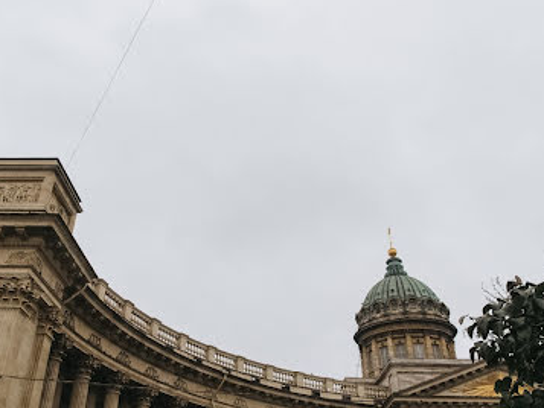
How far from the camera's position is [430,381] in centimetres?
4021

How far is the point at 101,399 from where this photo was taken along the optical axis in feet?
95.9

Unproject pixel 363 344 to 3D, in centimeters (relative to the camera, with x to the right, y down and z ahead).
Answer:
(992, 1543, 6183)

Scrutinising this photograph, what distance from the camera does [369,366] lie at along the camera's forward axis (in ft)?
196

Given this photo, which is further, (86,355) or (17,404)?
(86,355)

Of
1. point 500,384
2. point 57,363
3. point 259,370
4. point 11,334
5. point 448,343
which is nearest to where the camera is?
point 500,384

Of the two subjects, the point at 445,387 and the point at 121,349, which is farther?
the point at 445,387

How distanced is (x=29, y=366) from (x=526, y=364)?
56.1ft

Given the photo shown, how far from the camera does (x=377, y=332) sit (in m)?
60.5

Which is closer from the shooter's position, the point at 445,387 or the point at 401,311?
the point at 445,387

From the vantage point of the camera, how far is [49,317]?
68.6ft

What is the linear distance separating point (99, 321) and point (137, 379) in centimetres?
457

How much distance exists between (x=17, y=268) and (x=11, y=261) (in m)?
0.41

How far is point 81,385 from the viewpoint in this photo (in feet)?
81.5

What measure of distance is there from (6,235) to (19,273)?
159 cm

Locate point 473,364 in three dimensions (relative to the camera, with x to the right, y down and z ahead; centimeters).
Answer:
(1457, 1171, 4151)

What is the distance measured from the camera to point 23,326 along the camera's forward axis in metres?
19.3

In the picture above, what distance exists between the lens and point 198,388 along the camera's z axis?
109 feet

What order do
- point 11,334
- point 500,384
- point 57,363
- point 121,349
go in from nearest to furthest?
point 500,384 < point 11,334 < point 57,363 < point 121,349

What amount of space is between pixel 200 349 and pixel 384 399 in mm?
15188

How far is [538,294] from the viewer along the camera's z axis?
26.0 feet

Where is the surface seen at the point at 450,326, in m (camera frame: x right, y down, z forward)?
(18.81, 13.02, 60.39)

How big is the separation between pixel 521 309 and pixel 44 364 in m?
18.1
